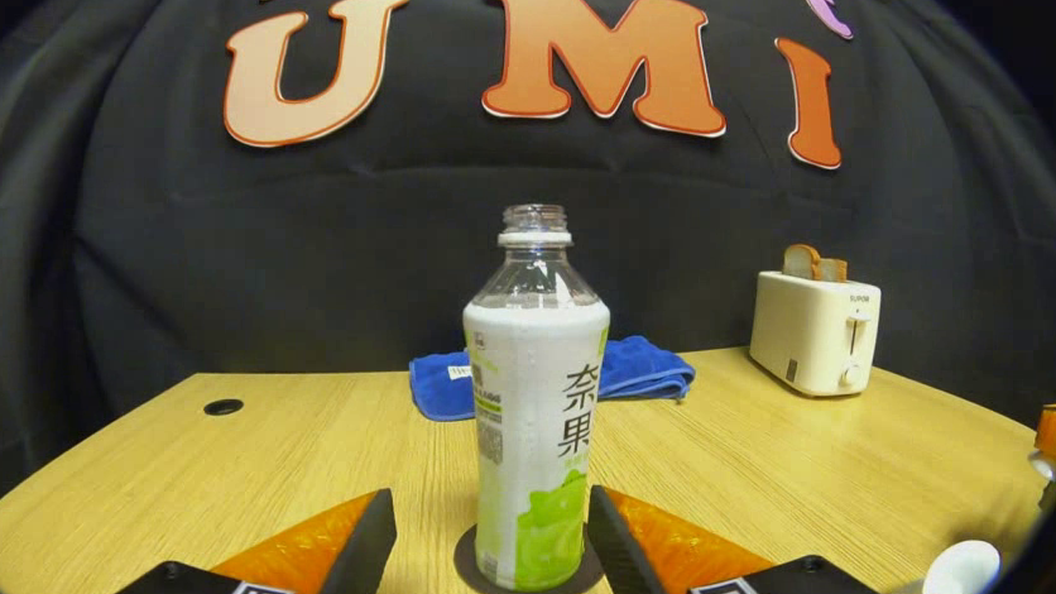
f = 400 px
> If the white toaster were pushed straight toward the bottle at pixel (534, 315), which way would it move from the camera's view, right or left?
left
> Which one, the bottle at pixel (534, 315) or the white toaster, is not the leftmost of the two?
the white toaster
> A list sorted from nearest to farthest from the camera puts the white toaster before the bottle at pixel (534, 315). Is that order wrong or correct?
wrong
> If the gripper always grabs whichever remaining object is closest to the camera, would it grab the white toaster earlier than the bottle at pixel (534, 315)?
no
